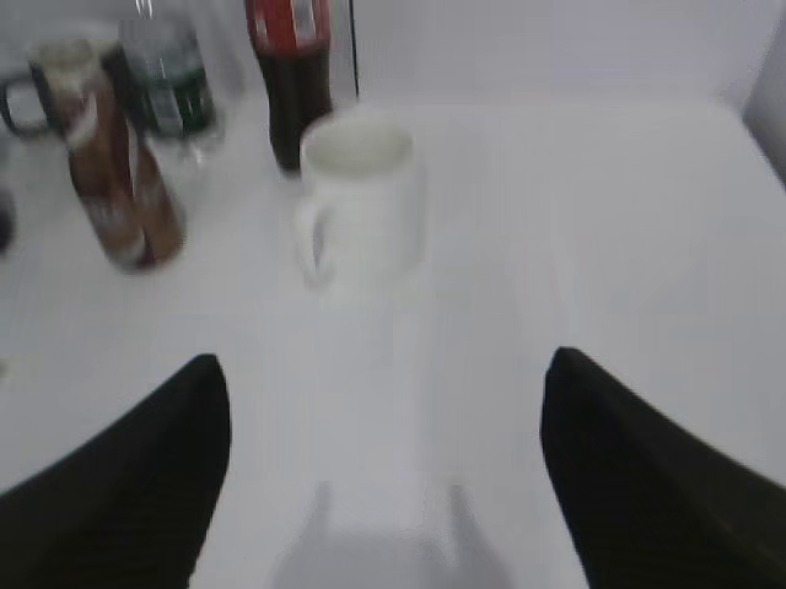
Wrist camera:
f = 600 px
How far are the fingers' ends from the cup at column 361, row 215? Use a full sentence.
From the end effector fingertips to the cup at column 361, row 215 it is 27.5cm.

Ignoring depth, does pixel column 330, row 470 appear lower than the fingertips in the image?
Yes.

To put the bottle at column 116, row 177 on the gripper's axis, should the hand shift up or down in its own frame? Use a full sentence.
To aim directly at the bottle at column 116, row 177, the end effector must shift, in its own frame, down.

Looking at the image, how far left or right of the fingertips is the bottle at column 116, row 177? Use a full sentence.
For the fingers to line up with the bottle at column 116, row 177, the hand should shift 17.1cm left.

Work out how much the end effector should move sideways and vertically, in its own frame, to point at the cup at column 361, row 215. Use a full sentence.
The in-plane displacement from the gripper axis to the cup at column 361, row 215 amounts to 1.3cm left and 5.4cm down.

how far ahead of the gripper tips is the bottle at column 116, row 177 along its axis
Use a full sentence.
Only counting the approach direction, the bottle at column 116, row 177 is forward of the fingertip plane by 28.5cm.

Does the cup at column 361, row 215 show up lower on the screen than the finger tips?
No.

